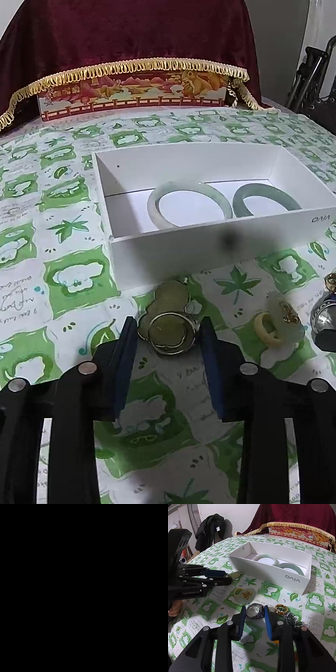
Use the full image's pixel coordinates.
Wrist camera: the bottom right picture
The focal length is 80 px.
Tell me how much more distant the surface at (190, 610) is than the surface at (279, 635). Give it in mm. Answer: The surface at (190, 610) is farther by 78 millimetres.
The surface at (270, 523) is how far from the camera? Give it in mm. Answer: 366 millimetres or so.
What's the range from the camera to the dark green pendant at (293, 619)? Give it in mm. Answer: It's roughly 102 millimetres from the lens.
